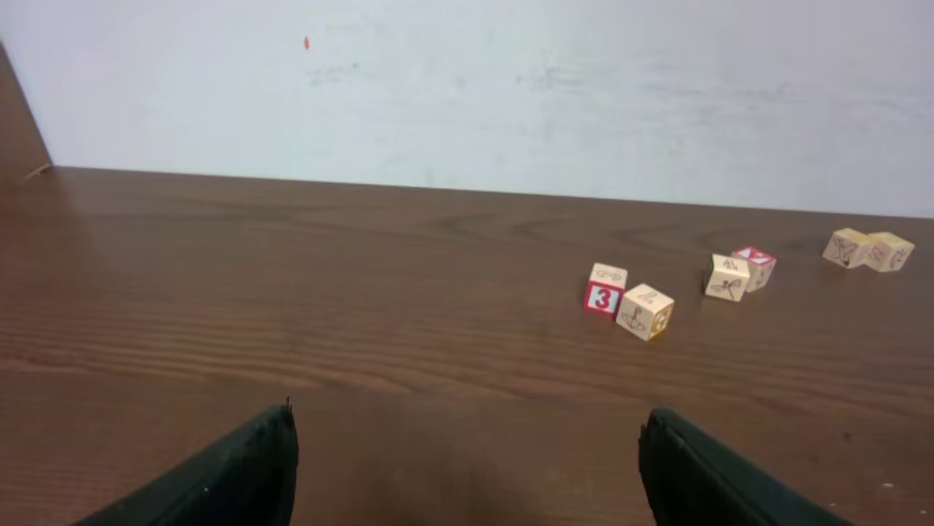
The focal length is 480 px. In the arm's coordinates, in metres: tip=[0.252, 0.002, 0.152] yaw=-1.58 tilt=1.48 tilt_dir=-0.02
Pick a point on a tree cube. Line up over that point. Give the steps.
Tree cube: at (647, 307)
Going straight down, the gripper lands: below the image
Offset right in the image ~ 0.149 m
Offset up in the image ~ 0.234 m
Image right, in the arm's axes = (cos(yaw), sin(yaw)) = (cos(-1.58), sin(-1.58)) = (-0.009, -1.000)
Image up, in the arm's axes = (-sin(yaw), cos(yaw)) = (1.000, -0.009)
Move = offset right * image right + offset up * image up = 0.149 * (-0.009, -1.000) + 0.234 * (1.000, -0.009) = (0.233, -0.151) m
Goal = tip + move = (0.252, 0.002) + (0.233, -0.151) = (0.485, -0.149) m
Length of the move = sqrt(0.233**2 + (-0.151)**2) = 0.278 m
Lined up already (within 0.02 m)? 0.278 >= 0.02, so no
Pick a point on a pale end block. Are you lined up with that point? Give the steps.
Pale end block: at (727, 279)
Going straight down, the gripper lands: below the image
Offset right in the image ~ 0.241 m
Offset up in the image ~ 0.289 m
Image right, in the arm's axes = (cos(yaw), sin(yaw)) = (cos(-1.58), sin(-1.58)) = (-0.009, -1.000)
Image up, in the arm's axes = (-sin(yaw), cos(yaw)) = (1.000, -0.009)
Move = offset right * image right + offset up * image up = 0.241 * (-0.009, -1.000) + 0.289 * (1.000, -0.009) = (0.287, -0.244) m
Goal = tip + move = (0.252, 0.002) + (0.287, -0.244) = (0.539, -0.242) m
Length of the move = sqrt(0.287**2 + (-0.244)**2) = 0.377 m
Lined up (within 0.02 m)? 0.377 >= 0.02, so no
